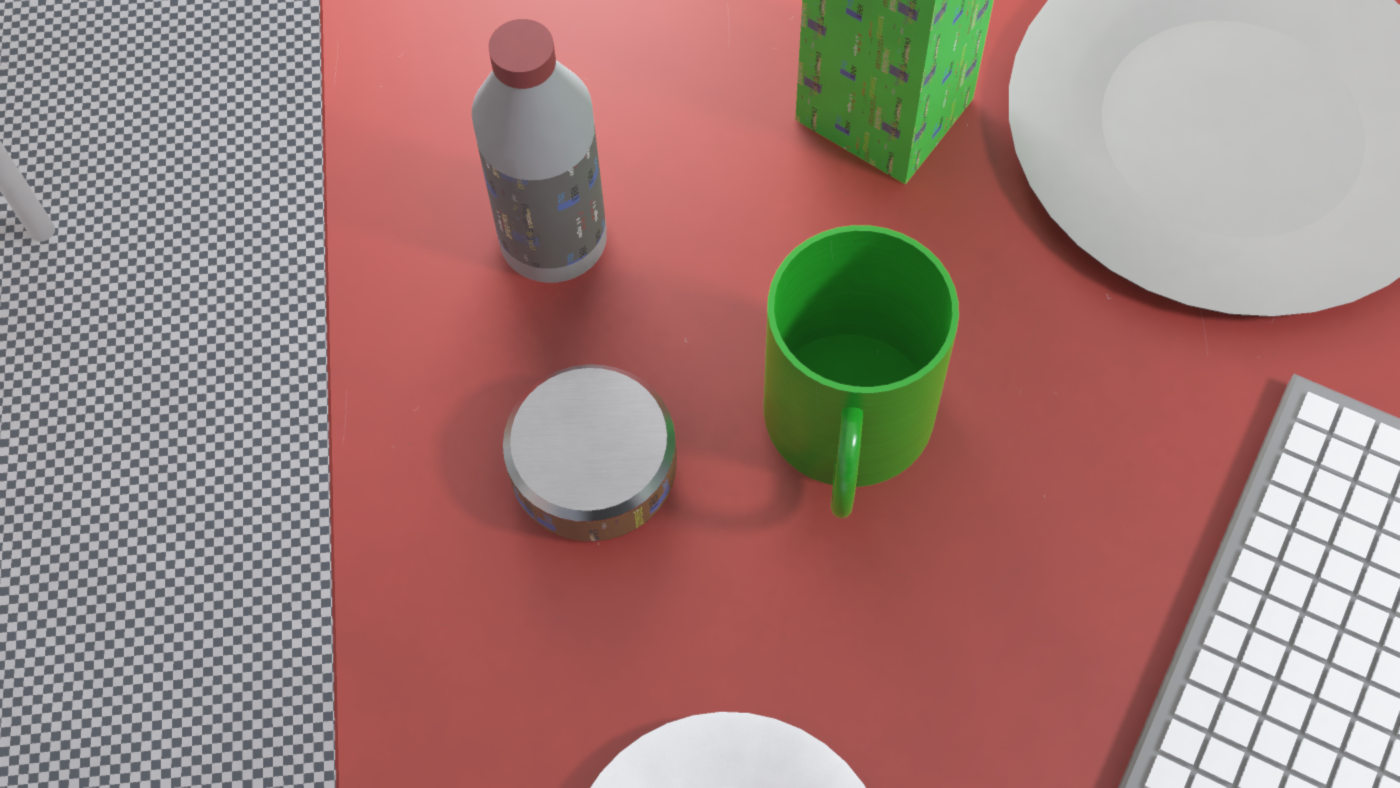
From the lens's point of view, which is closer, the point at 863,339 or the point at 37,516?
the point at 863,339

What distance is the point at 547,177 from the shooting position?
87.8 cm

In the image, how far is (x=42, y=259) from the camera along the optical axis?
78.06 inches

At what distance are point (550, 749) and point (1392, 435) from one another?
444 millimetres

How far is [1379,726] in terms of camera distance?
842 millimetres

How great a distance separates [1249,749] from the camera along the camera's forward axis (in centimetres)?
83.9

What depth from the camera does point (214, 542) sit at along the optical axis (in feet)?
6.019

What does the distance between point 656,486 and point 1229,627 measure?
281mm

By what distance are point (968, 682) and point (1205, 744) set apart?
112 millimetres

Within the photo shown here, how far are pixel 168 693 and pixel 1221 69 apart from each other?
3.940ft

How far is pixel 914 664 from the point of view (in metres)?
0.873

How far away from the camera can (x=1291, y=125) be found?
1.001 metres

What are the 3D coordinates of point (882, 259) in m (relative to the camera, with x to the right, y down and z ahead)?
(0.088, -0.065, 0.874)

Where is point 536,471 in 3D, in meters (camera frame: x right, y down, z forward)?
(-0.080, 0.038, 0.882)

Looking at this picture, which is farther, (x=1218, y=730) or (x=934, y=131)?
(x=934, y=131)

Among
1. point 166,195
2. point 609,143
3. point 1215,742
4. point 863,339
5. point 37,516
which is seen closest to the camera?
point 1215,742

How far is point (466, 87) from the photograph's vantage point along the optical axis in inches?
40.34
